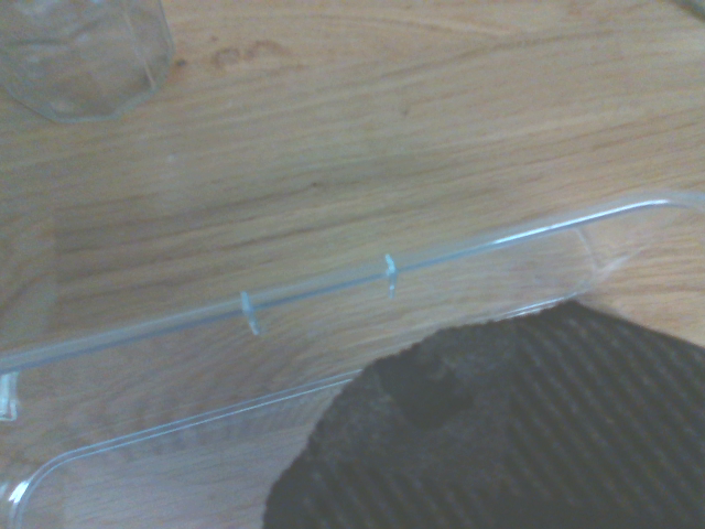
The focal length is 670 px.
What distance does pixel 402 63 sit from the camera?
289 mm

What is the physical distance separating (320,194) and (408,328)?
0.06m

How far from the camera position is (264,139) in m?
0.27

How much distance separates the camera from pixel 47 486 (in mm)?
226

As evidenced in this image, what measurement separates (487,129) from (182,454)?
173 mm

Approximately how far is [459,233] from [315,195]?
0.06 meters

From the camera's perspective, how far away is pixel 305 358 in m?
0.24

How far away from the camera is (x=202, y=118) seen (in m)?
0.28

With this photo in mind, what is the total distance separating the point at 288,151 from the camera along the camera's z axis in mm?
272

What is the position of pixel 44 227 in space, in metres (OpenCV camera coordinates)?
(-0.119, -0.012, 0.258)

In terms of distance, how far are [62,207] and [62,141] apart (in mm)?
29

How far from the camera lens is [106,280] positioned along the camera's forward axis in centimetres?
25.1

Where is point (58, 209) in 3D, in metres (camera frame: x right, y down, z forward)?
(-0.114, -0.019, 0.261)

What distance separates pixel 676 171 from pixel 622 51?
6.0 cm

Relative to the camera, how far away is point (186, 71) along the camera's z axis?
0.28 m

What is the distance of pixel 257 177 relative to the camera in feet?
0.88

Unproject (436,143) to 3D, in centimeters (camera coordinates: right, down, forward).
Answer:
(3.4, -4.7, 27.5)

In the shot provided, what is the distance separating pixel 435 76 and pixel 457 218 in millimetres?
67
